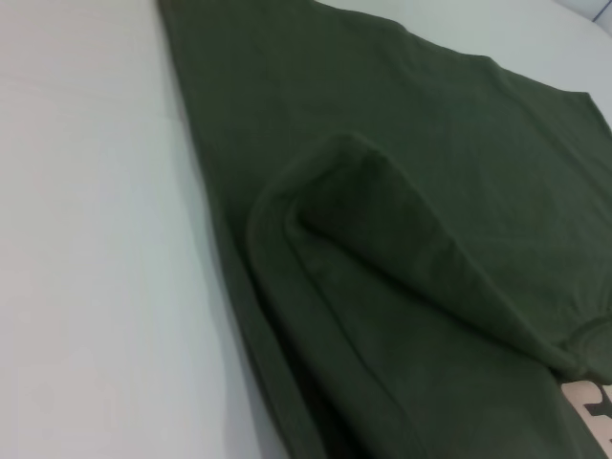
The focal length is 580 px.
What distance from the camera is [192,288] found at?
23.8 centimetres

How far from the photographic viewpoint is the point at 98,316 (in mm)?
211

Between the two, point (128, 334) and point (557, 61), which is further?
point (557, 61)

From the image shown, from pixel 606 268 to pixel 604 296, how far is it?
3.9 centimetres

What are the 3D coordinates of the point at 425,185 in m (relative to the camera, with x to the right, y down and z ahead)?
(0.081, -0.030, 0.377)

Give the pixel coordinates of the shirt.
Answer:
[401, 230]

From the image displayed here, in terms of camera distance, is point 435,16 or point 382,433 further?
point 435,16

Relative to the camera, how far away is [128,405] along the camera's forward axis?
19.4cm

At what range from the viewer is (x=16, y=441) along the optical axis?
0.564 ft

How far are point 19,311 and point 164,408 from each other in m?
0.06

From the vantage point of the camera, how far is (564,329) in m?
0.34

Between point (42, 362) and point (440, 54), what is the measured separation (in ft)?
1.53

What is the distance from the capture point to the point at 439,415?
252 mm

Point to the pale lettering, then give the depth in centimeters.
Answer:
(588, 406), 30.9 centimeters

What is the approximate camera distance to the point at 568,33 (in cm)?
86.2

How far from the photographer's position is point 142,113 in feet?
0.97

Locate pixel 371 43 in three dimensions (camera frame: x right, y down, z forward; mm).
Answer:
(60, -158, 488)

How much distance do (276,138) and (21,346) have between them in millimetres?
187

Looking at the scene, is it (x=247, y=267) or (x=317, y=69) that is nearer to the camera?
(x=247, y=267)
